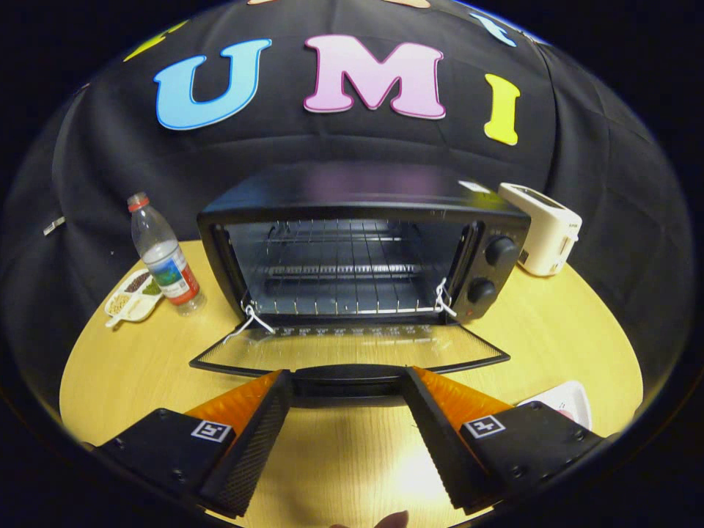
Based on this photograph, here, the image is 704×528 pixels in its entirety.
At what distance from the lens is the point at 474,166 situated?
58.6 cm

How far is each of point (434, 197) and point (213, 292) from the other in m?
0.372

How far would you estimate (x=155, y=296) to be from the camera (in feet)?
1.057

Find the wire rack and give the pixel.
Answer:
(343, 282)

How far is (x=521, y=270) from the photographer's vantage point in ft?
1.420

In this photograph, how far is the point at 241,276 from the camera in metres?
0.238

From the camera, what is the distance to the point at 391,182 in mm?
248

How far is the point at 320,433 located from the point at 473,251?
265 millimetres

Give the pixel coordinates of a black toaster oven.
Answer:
[358, 242]

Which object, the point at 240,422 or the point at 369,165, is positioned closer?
the point at 240,422

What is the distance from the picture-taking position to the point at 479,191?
24.6 centimetres

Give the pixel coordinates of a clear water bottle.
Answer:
(163,257)

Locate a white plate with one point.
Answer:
[567,400]

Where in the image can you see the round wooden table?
[556,337]

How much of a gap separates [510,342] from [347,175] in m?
0.343

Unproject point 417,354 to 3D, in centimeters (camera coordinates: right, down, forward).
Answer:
(8.2, 12.8, 27.0)

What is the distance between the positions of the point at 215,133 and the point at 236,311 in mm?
491

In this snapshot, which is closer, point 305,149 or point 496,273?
point 496,273

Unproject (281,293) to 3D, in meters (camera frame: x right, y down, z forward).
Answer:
(-0.101, 0.048, 0.331)

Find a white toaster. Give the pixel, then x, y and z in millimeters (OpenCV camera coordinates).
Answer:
(545, 227), at (392, -90, 366)

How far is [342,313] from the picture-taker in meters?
0.296

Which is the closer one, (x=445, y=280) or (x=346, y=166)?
(x=445, y=280)

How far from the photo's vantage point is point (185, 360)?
24.1 cm
